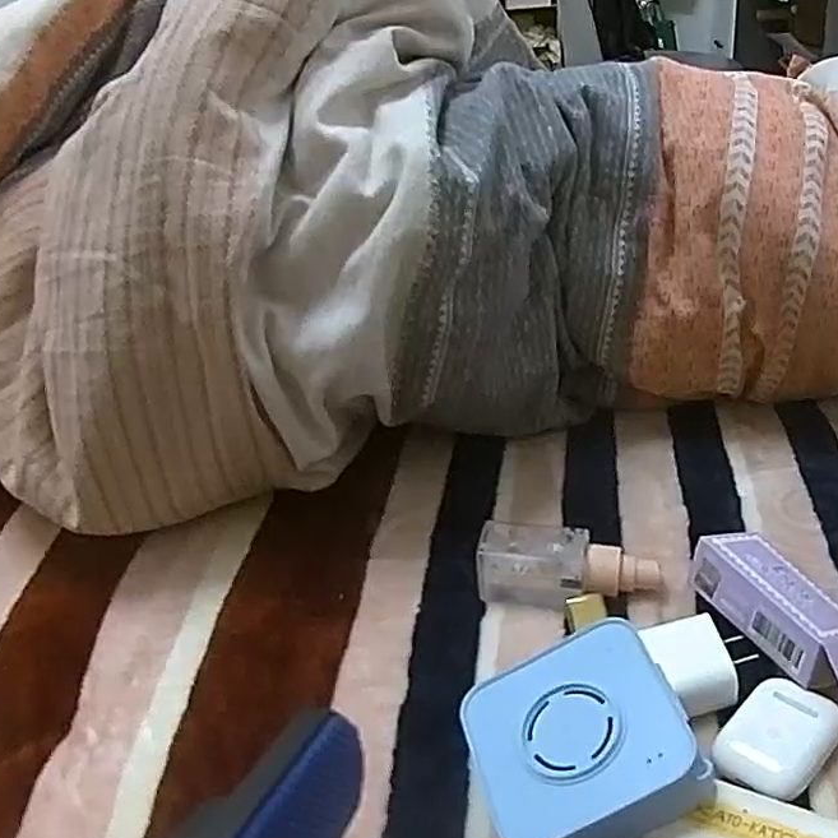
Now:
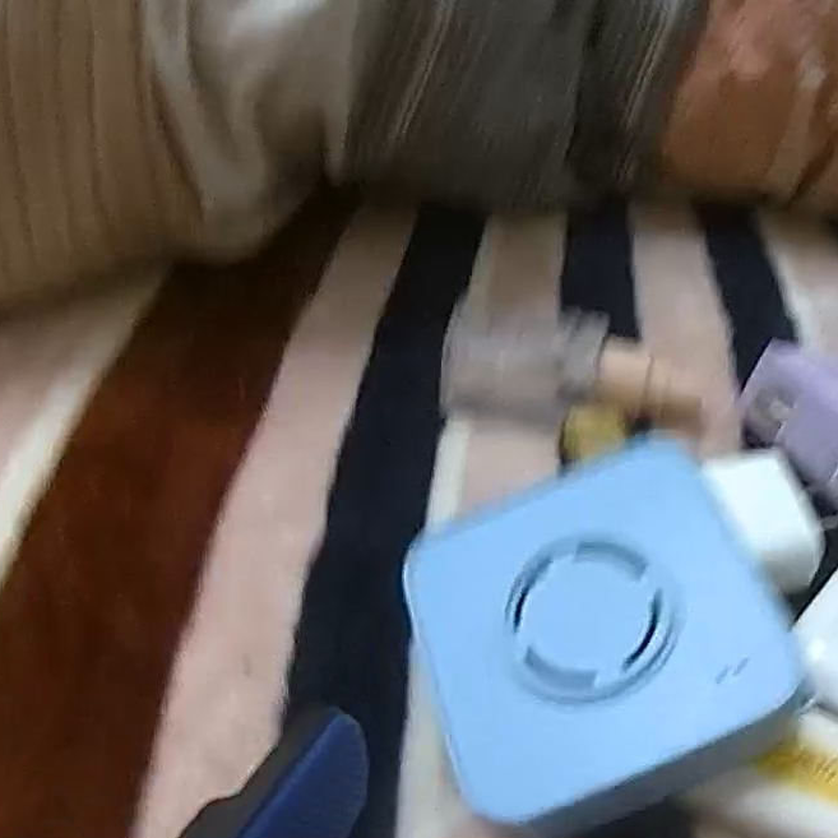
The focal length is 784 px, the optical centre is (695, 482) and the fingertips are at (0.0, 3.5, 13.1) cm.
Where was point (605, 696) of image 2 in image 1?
[581, 776]
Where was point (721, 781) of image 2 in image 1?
[665, 829]
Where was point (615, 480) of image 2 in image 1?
[585, 647]
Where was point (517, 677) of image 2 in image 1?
[529, 769]
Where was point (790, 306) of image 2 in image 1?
[738, 488]
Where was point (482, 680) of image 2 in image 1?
[510, 772]
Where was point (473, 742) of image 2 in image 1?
[505, 809]
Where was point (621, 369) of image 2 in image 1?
[601, 564]
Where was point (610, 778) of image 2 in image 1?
[583, 825]
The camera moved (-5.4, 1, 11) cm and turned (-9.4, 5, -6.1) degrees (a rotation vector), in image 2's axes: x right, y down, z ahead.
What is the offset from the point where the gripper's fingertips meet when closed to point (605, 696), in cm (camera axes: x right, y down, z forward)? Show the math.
Match in image 1: (581, 776)
Lens distortion: too large to triangulate
Estimated depth ≈ 16.4 cm
Right of the camera = (x - centre x) × depth / focal length = (605 - 695) × 16.4 / 784 = -1.9 cm
Down from the camera = (y - centre y) × depth / focal length = (696 - 482) × 16.4 / 784 = 4.5 cm
Offset = (right, down, depth) - fingertips = (-1.9, 4.5, 16.4) - (0.0, 3.5, 13.1) = (-1.9, 1.0, 3.3) cm
Between the fingers? no
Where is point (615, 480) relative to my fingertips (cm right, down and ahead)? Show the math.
Match in image 1: (585, 647)
Lens distortion: small
With the camera's turn undone = (585, 647) rotated by (9.4, -5, 6.1) degrees = (507, 502)
Disparity in x = 507 - 615 = -108 px
Pixels from centre = 507 - 695 = -188 px
Depth = (focal length × move right - pixels from centre × move ahead) / disparity = (784 × (-5.4) - (-188) × 11) / (-108) = (-4233.6 - (-2068)) / (-108) = -2165.6 / (-108) = 20.1 cm
Right of the camera = (x - centre x) × depth / focal length = (615 - 695) × 20.1 / 784 = -2.1 cm
Down from the camera = (y - centre y) × depth / focal length = (480 - 482) × 20.1 / 784 = -0.1 cm
Offset = (right, down, depth) - fingertips = (-2.1, -0.1, 20.1) - (0.0, 3.5, 13.1) = (-2.1, -3.6, 7.0) cm
Between the fingers? no
